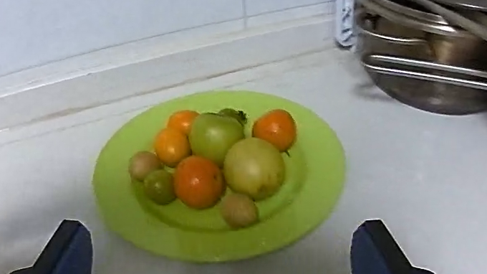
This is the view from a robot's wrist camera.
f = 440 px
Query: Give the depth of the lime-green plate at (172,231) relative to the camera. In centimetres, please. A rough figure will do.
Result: 33 cm
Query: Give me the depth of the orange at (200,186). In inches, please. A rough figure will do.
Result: 14 in
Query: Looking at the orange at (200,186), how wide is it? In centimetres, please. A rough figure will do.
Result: 4 cm
